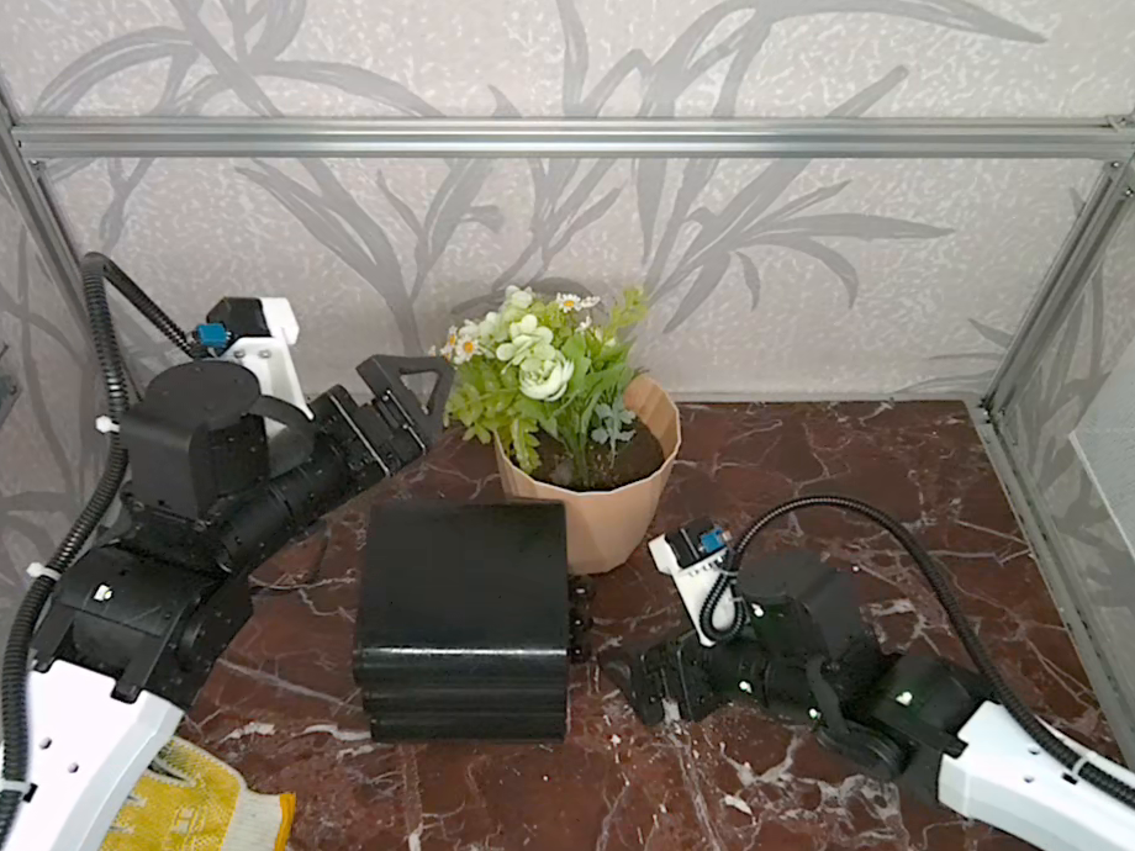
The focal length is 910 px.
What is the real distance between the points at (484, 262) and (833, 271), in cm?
43.2
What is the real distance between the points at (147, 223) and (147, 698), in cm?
78.8
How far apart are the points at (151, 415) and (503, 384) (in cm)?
43.8
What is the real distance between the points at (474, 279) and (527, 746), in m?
0.563
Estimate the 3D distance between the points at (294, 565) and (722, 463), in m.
0.548
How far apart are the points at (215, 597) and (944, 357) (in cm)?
106.5
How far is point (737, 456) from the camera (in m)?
1.178
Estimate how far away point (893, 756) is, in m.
0.550
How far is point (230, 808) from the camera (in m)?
0.875
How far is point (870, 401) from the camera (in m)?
1.242
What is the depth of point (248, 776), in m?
0.901
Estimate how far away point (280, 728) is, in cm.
93.1
